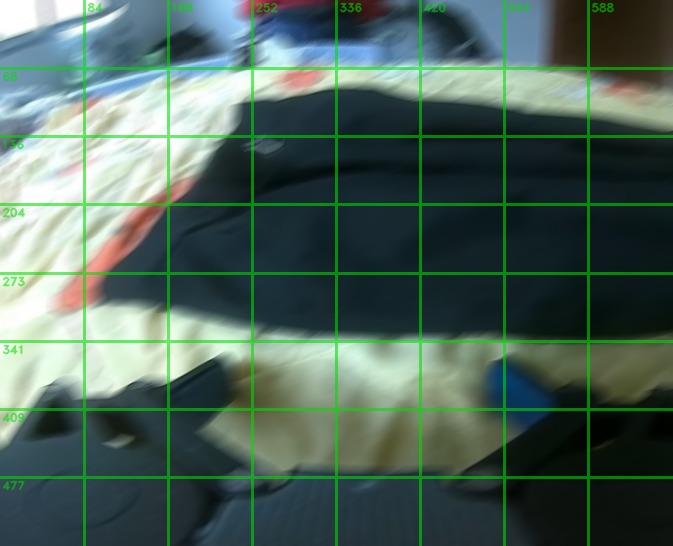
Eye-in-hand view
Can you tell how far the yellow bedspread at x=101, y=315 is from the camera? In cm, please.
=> That's 19.1 cm.
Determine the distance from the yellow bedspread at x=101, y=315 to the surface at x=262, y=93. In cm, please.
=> The distance is about 47.0 cm.
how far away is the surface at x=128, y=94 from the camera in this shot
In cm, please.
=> Close to 69.2 cm.
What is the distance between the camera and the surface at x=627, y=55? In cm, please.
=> About 164.3 cm from the camera.
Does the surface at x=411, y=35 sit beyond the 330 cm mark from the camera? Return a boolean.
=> false
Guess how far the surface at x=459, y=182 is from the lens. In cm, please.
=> Roughly 23.5 cm.
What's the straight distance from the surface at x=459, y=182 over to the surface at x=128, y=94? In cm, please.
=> Approximately 75.3 cm.
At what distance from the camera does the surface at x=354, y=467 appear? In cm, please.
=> 11.7 cm.
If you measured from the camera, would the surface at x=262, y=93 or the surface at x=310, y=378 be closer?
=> The surface at x=310, y=378 is nearer the lens.
